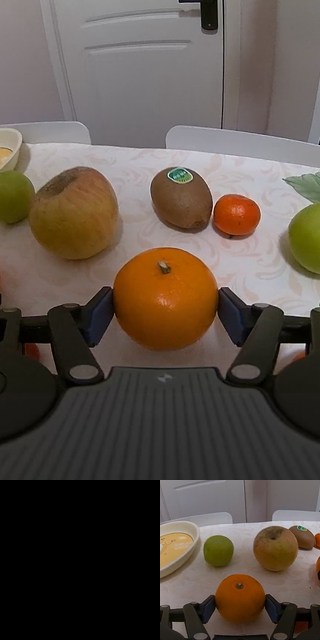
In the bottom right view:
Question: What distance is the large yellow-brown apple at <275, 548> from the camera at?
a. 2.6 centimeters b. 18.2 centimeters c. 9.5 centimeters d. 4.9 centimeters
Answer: b. 18.2 centimeters

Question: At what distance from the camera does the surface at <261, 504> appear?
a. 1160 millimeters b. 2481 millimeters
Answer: a. 1160 millimeters

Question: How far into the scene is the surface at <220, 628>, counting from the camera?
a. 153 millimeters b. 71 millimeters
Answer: a. 153 millimeters

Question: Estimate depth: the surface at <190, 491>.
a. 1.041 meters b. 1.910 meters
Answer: a. 1.041 meters

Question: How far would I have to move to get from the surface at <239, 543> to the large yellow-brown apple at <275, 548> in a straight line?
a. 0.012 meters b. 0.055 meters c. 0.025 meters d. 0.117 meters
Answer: d. 0.117 meters

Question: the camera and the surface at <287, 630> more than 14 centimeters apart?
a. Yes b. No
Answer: b. No

